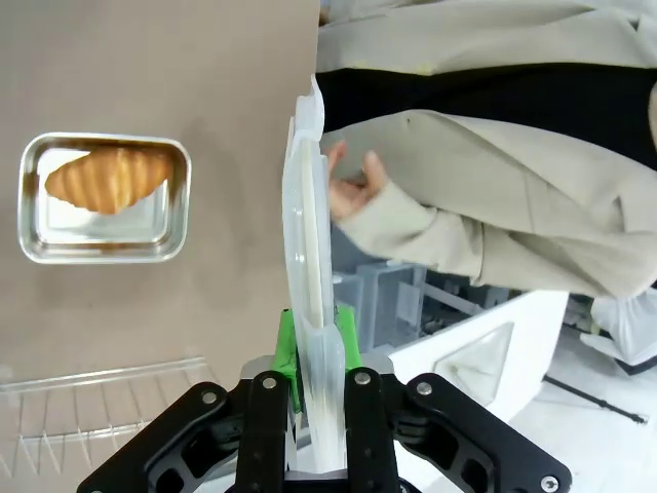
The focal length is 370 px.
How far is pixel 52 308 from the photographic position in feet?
1.137

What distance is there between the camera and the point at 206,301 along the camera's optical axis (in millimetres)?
466

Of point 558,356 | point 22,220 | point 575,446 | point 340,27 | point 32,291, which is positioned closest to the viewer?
point 22,220

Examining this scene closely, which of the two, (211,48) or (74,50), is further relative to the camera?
(211,48)

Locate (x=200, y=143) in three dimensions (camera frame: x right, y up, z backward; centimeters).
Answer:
(-15.3, 13.4, -41.8)

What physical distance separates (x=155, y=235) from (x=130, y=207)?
4.5 cm

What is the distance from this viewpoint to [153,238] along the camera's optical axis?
410mm

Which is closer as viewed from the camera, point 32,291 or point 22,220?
point 22,220

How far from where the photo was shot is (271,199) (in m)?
0.491

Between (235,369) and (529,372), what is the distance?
1.242 meters

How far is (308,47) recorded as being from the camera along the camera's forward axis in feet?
1.540

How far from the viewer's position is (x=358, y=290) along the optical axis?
1661mm

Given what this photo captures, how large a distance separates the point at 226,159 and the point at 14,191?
0.861 ft

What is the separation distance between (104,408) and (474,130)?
0.566 meters

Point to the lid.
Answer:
(307, 257)

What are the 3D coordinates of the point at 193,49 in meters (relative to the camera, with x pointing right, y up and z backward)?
(-0.162, 0.247, -0.383)

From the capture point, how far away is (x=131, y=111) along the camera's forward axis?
36.1 cm

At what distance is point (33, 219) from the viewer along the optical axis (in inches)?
12.34
